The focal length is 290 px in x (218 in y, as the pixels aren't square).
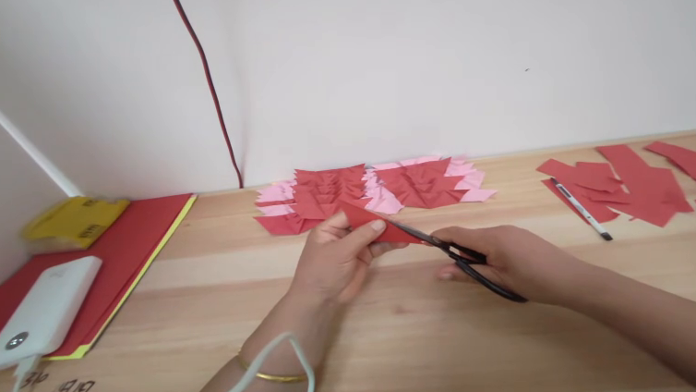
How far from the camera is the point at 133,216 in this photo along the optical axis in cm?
57.9

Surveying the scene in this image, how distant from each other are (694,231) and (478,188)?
24.4 cm

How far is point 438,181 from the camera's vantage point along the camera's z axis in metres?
0.451

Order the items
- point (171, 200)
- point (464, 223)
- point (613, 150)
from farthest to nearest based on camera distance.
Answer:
1. point (171, 200)
2. point (613, 150)
3. point (464, 223)

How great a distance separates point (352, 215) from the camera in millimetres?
312

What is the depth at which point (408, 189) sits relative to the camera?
1.492 feet

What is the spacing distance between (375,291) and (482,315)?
0.116m

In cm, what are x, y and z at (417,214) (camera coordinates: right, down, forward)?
(10.2, 3.3, 43.4)

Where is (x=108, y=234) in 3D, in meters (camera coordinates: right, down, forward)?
(-0.408, 0.080, 0.556)

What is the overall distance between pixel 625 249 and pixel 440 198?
22.1 centimetres

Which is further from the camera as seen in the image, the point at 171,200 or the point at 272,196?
the point at 171,200

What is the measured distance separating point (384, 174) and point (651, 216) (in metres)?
0.355

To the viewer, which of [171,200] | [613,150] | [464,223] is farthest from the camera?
[171,200]

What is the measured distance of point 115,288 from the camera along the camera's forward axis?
0.463m

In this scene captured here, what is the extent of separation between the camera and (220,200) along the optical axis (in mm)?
555

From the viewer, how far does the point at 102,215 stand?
577mm

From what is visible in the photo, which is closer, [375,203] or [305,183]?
[375,203]

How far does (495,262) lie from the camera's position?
272 millimetres

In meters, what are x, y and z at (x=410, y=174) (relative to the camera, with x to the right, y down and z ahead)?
(0.103, -0.047, 0.470)

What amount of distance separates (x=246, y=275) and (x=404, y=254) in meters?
0.216

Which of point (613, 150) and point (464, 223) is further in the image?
point (613, 150)

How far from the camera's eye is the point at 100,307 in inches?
17.51

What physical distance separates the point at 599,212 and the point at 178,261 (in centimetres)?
59.1
